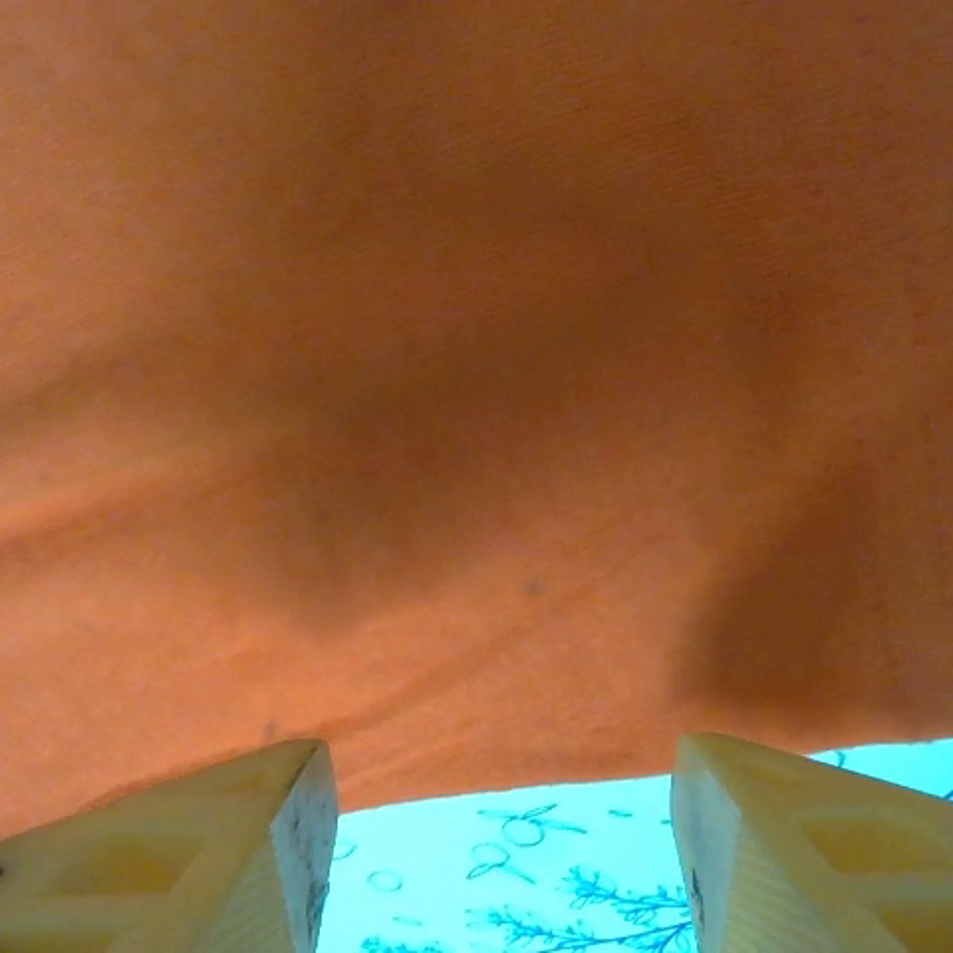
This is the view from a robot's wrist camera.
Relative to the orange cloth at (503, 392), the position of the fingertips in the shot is lower.
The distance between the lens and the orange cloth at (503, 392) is 4 inches.
